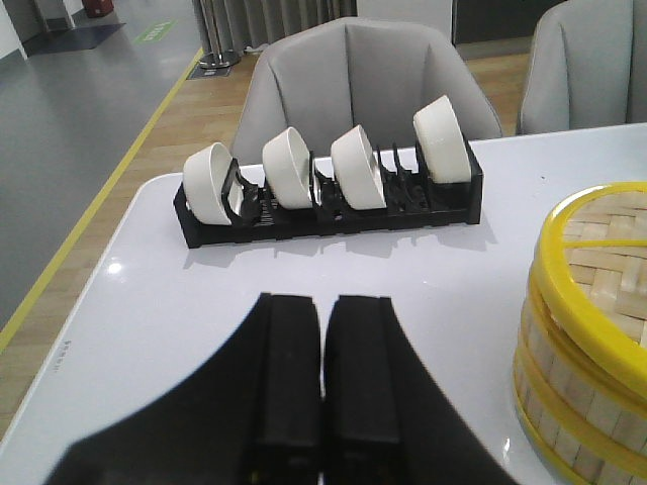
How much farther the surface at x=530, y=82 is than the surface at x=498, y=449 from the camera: 49 centimetres.
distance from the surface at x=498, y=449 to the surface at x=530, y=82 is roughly 70 centimetres
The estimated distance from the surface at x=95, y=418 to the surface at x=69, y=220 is 199 centimetres.
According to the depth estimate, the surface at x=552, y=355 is 36 centimetres from the camera.
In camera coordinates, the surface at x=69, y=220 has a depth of 224 centimetres.
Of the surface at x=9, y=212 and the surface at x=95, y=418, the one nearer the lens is the surface at x=95, y=418.
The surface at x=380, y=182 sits 69 centimetres from the camera.
